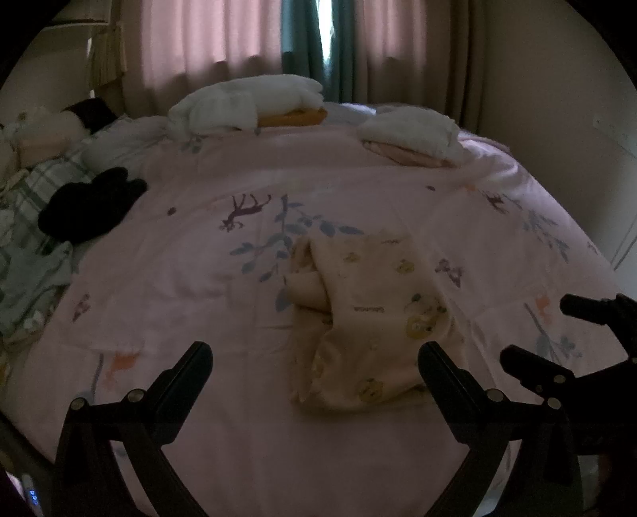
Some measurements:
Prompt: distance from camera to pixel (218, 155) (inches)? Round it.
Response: 24in.

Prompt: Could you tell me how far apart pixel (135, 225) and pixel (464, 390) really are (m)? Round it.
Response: 0.61m.

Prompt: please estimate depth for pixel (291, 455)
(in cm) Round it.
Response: 17cm.

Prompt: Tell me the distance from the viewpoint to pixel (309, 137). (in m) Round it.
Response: 0.62m.

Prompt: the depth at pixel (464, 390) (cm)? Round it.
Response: 7cm.

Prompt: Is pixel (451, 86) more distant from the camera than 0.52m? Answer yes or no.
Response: Yes.

